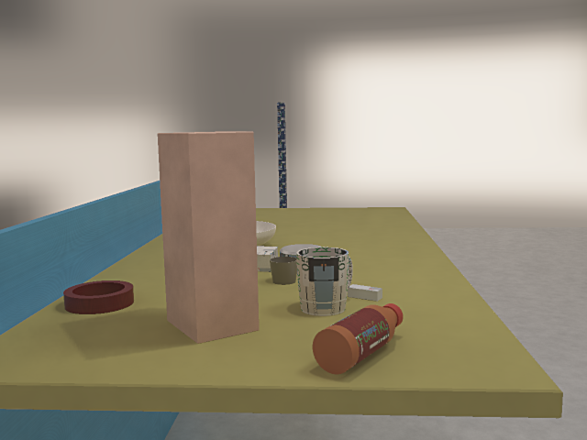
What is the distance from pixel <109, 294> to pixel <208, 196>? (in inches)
About 10.4 inches.
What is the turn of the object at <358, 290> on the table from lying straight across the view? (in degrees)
About 31°.
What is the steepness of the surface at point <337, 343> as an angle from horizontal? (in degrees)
About 90°.
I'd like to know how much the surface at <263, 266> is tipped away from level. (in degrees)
About 89°.
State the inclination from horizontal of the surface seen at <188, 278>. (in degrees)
About 90°.
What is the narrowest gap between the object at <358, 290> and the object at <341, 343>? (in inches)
About 5.2 inches.
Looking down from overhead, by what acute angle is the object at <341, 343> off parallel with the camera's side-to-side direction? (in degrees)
About 55°.
